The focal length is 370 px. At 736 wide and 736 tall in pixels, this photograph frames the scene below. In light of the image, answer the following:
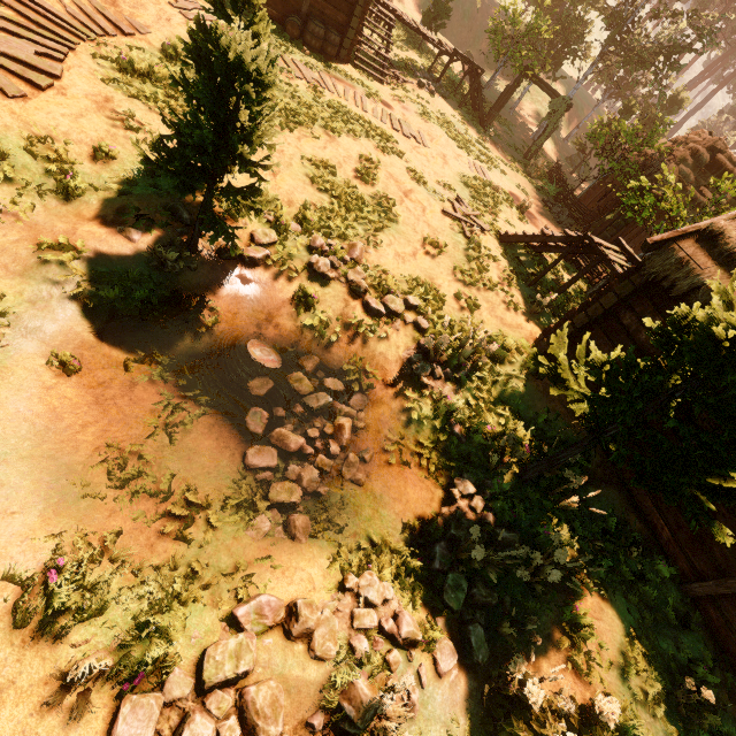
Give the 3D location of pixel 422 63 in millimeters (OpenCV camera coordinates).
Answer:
(3208, -17861, 21609)

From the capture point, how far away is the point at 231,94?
204 inches

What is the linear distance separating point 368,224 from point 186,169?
558 cm

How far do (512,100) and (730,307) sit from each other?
43732 millimetres

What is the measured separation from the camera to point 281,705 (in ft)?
13.3

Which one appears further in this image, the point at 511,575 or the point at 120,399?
the point at 511,575

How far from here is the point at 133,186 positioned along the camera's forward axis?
7168 mm

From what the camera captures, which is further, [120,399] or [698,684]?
[698,684]

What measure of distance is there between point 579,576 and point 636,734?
6.77ft

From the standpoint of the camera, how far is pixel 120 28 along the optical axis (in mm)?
9430

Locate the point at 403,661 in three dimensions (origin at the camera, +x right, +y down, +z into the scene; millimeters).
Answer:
(475, 3983, 4988)

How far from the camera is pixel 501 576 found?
653 cm

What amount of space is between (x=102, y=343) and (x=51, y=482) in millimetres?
2184

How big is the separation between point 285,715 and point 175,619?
1649mm

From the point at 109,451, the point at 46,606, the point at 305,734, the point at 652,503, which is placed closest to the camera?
the point at 46,606

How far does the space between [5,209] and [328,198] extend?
6.54 m

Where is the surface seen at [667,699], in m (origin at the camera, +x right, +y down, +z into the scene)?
(4.87, 5.40, 5.98)

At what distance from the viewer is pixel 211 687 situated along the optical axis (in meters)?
3.85

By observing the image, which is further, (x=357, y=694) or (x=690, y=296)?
(x=690, y=296)

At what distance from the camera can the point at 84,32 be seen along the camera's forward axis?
8711 mm

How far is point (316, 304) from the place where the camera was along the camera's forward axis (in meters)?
8.18

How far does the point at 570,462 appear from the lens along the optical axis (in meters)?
8.09

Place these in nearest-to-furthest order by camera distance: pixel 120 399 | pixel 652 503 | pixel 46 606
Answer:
pixel 46 606 → pixel 120 399 → pixel 652 503
